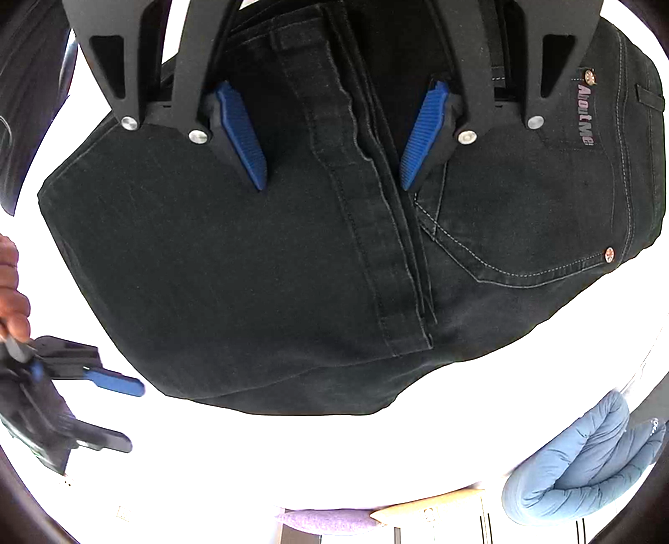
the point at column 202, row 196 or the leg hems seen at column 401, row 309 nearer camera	point at column 202, row 196
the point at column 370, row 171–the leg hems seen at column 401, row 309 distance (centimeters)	7.7
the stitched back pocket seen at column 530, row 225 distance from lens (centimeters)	12.5
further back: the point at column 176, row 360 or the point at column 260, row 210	point at column 176, row 360
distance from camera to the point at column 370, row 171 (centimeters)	11.1
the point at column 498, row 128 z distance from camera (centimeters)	10.5
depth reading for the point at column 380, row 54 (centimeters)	9.3
